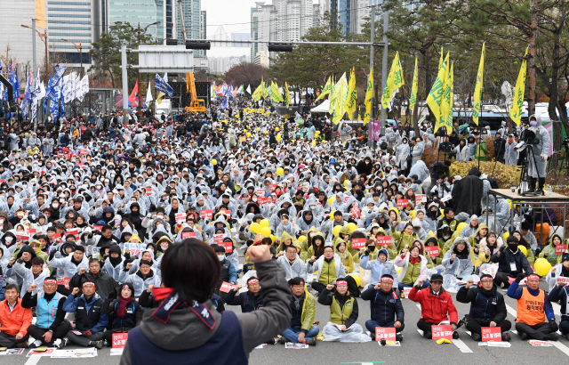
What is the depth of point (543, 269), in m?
10.656
